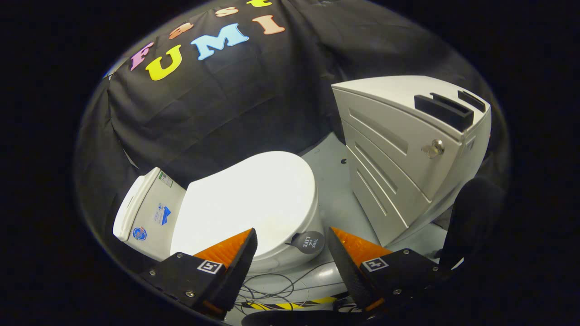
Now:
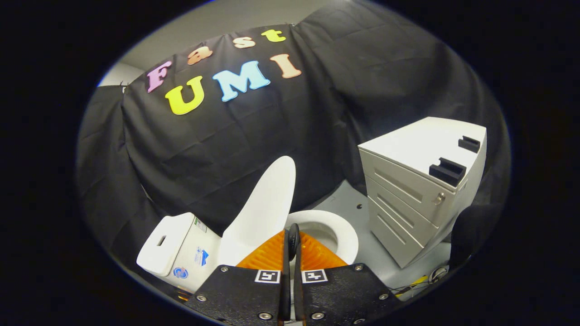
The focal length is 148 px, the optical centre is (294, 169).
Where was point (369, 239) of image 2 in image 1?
[350, 201]
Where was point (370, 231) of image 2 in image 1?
[352, 191]
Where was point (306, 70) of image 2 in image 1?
[291, 27]
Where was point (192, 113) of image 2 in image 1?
[169, 76]
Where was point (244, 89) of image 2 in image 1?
[220, 47]
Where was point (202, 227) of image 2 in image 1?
[167, 181]
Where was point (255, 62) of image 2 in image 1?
[235, 24]
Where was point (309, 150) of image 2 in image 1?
[290, 100]
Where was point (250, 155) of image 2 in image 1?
[226, 106]
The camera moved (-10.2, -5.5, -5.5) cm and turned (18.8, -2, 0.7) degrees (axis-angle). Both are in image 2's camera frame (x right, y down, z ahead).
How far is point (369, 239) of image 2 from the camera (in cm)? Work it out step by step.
Match in image 1: (350, 201)
Lens distortion: too large to triangulate
Depth by eye: about 60.8 cm
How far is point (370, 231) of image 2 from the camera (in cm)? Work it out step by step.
Match in image 1: (352, 191)
Lens distortion: too large to triangulate
Depth by eye: about 65.4 cm
